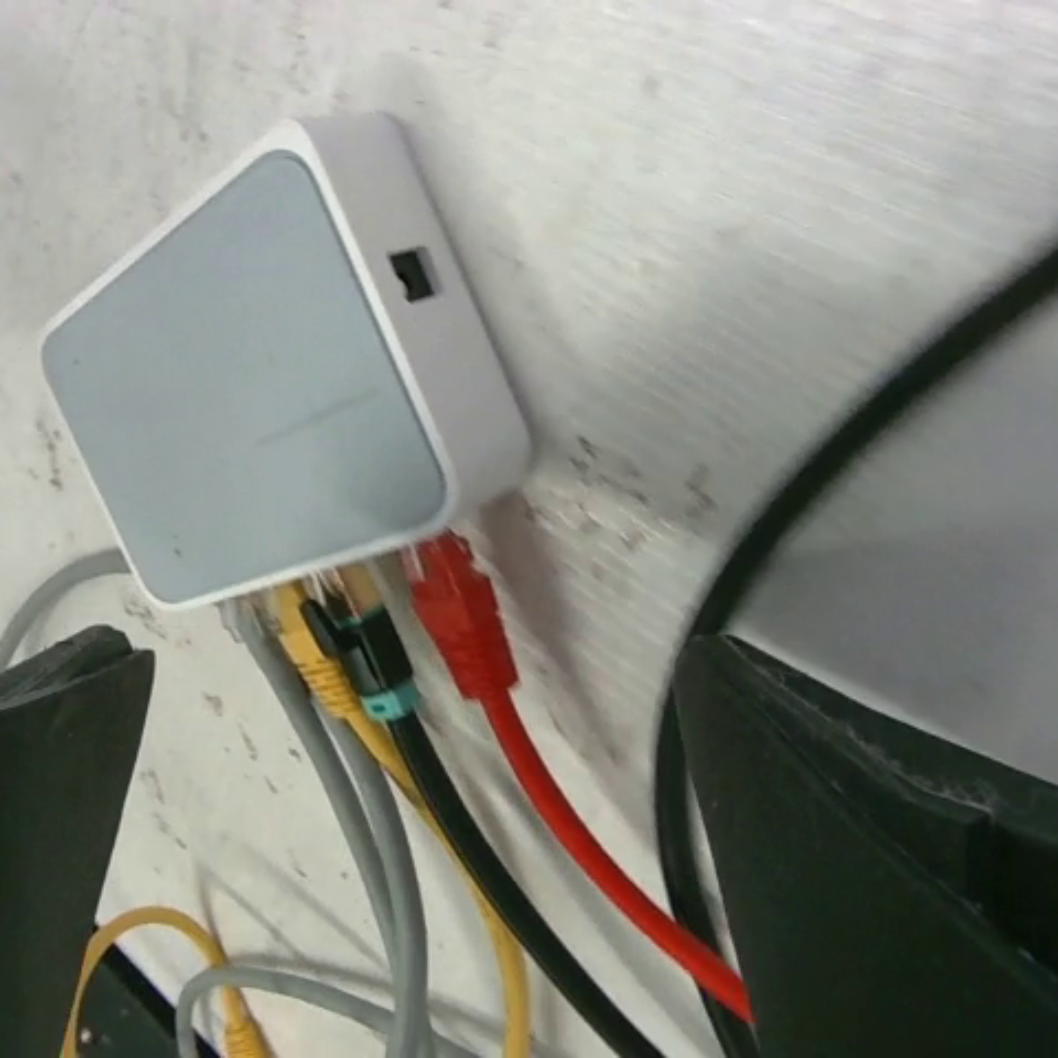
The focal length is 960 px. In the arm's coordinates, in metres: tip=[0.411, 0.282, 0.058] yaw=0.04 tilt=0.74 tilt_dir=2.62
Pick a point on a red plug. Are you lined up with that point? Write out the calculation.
Red plug: at (457, 605)
Going straight down, the gripper lands at: (544, 542)
Error right in the picture ~ -0.007 m
Error up in the picture ~ -0.008 m
Picture right, in the arm's axes = (cos(yaw), sin(yaw)) = (cos(0.04), sin(0.04)) = (0.999, 0.040)
Picture up, in the arm's axes = (-sin(yaw), cos(yaw)) = (-0.040, 0.999)
Move = error right * picture right + error up * picture up = -0.007 * (0.999, 0.040) + (-0.008) * (-0.040, 0.999) = (-0.007, -0.008) m
New position = tip + move = (0.411, 0.282) + (-0.007, -0.008) = (0.404, 0.274) m
Length of the move = sqrt((-0.007)**2 + (-0.008)**2) = 0.011 m
Lined up (within 0.02 m)? 0.011 < 0.02, so yes
